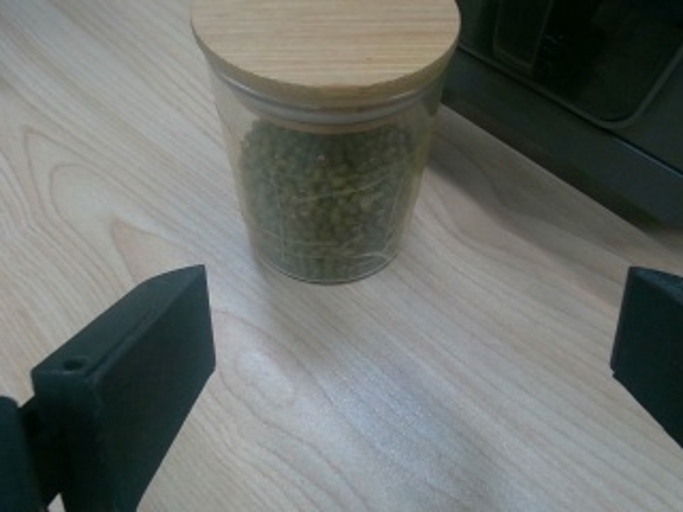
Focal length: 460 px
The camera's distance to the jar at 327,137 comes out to 10.3 centimeters.
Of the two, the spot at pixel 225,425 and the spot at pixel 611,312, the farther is the spot at pixel 611,312.
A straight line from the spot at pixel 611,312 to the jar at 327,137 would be 12.5 centimeters long.
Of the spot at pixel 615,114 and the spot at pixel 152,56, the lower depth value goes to the spot at pixel 615,114.
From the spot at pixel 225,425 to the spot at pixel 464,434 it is 7.1 centimeters.
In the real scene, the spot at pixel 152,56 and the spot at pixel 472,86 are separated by 15.9 centimeters, point to point.
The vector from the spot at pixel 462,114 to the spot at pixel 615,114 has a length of 8.4 centimeters.
